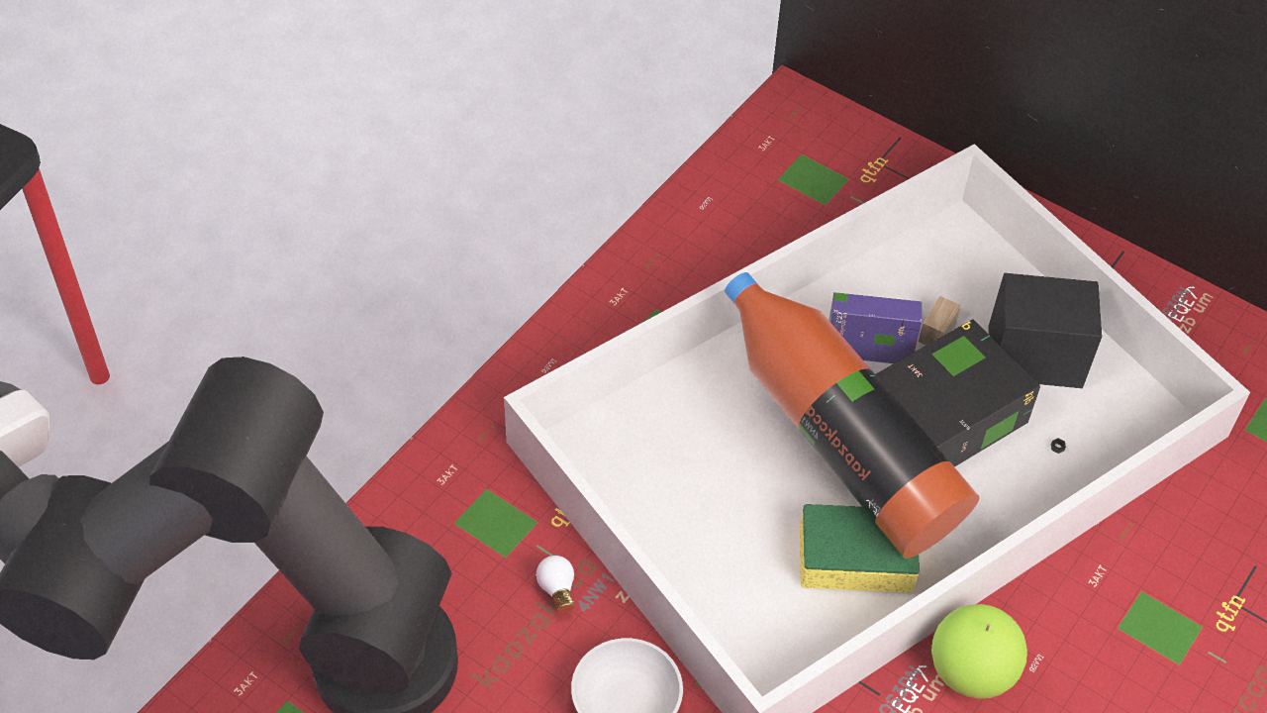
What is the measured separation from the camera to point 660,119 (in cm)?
292.6

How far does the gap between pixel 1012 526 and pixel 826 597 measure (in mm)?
201

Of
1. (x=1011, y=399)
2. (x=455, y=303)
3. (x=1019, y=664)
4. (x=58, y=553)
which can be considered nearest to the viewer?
(x=58, y=553)

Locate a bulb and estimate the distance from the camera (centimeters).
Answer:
[557, 581], 165.6 centimeters

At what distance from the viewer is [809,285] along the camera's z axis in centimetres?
191.2

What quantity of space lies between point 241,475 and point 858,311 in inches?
27.58

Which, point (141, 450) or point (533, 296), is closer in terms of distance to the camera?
point (141, 450)

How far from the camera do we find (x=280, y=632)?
5.414 ft

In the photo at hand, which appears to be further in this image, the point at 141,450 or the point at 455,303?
the point at 455,303

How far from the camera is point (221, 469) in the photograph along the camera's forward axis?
133.9 cm

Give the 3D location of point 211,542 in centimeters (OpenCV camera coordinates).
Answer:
(-56.6, 24.9, 242.3)

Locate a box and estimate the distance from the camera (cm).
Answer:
(877, 325), 180.5 cm

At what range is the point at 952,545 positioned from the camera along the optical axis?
172.1cm

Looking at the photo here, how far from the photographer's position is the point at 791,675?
1.633 meters

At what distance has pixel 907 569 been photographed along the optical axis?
165.7 cm

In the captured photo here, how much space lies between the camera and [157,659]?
231.6 cm

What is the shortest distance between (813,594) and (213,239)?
4.569 ft

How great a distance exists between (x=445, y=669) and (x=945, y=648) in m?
0.440

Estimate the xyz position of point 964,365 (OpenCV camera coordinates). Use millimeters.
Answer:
(325, 9, 1773)
